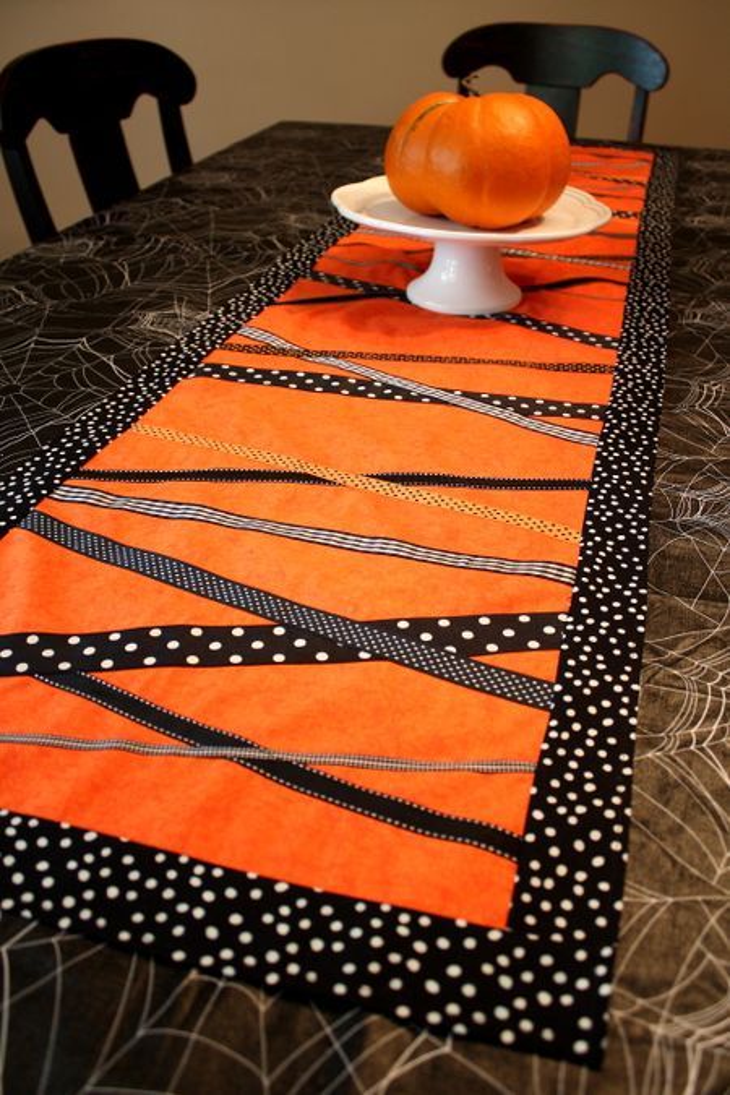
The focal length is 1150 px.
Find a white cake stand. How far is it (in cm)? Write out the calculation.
Position in the image: (464, 247)
Edge pixels: (334, 205), (597, 227)
Apparent span = sqrt((597 - 334)^2 + (227 - 205)^2) = 264 px
Real span: about 28.2 cm
Depth = focal length * real span / apparent span = 1150 * 28.2 / 264 = 122.8 cm
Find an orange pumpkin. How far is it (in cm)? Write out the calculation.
Position in the image: (477, 158)
Edge pixels: (385, 154), (568, 159)
Apparent span = sqrt((568 - 385)^2 + (159 - 154)^2) = 183 px
Real span: about 17.8 cm
Depth = focal length * real span / apparent span = 1150 * 17.8 / 183 = 111.9 cm
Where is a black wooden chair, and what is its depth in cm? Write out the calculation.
Position in the image: (560, 64)
Edge pixels: (446, 47), (667, 77)
Apparent span = sqrt((667 - 446)^2 + (77 - 47)^2) = 223 px
Real span: about 39.2 cm
Depth = focal length * real span / apparent span = 1150 * 39.2 / 223 = 202.2 cm
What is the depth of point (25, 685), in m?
0.80
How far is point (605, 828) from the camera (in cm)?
73.1
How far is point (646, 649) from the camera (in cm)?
83.2
